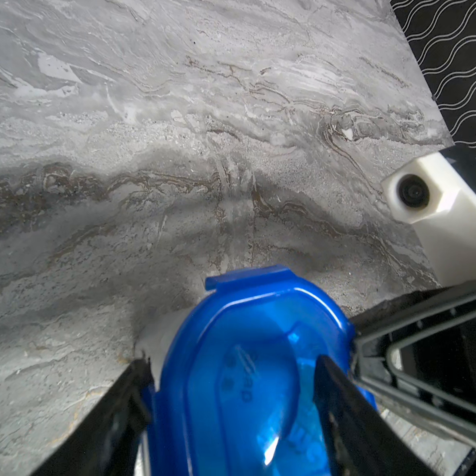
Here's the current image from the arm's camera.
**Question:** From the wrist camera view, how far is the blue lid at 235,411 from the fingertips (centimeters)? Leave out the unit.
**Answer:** 1.3

